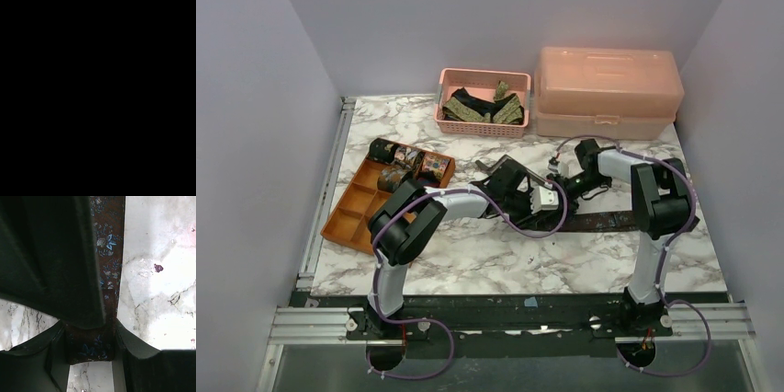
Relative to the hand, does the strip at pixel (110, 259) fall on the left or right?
right

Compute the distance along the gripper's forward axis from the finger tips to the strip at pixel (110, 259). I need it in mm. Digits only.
38

